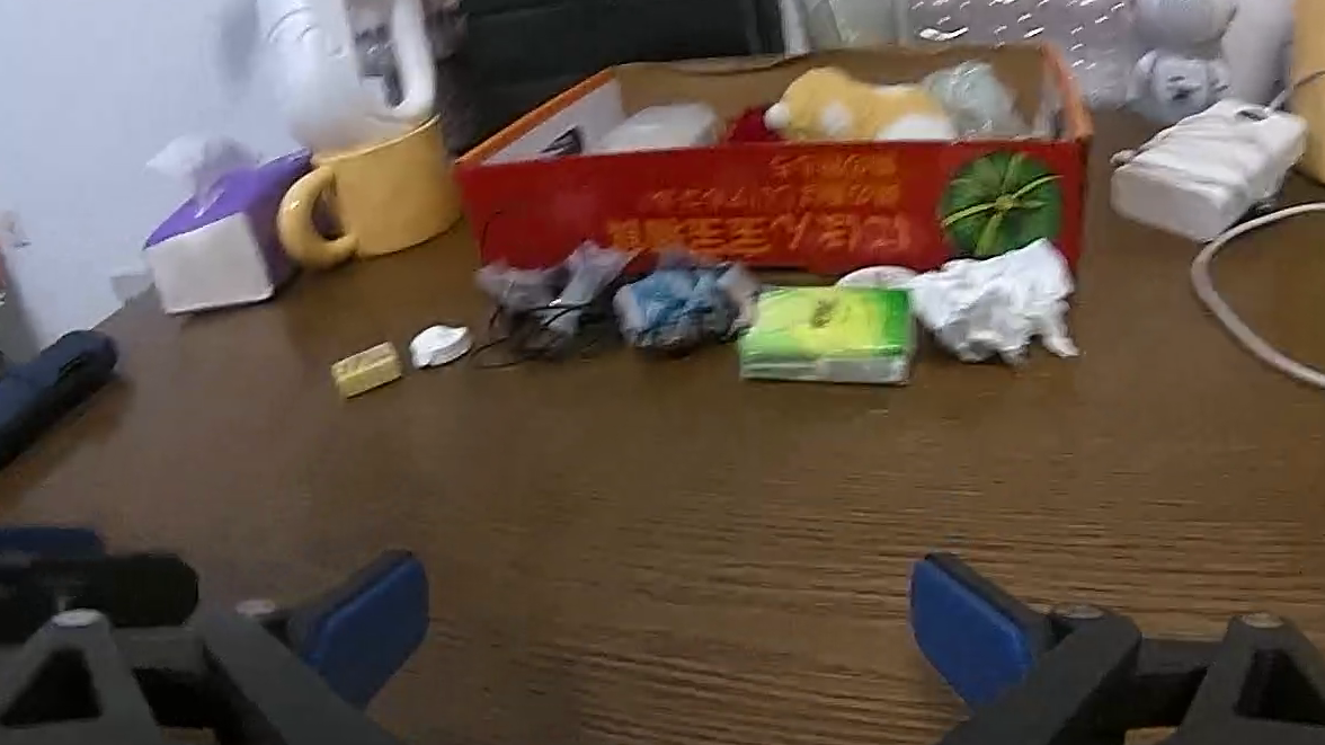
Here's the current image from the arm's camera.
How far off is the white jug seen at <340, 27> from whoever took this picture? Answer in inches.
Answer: 19.2 inches
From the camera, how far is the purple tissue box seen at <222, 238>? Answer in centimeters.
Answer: 49.5 centimeters
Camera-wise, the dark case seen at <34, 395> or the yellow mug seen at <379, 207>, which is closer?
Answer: the dark case
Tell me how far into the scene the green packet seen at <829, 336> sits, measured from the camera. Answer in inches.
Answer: 12.6 inches
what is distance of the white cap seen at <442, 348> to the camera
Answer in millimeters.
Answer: 394 millimeters
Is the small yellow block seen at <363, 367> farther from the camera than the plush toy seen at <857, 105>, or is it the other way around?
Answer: the plush toy
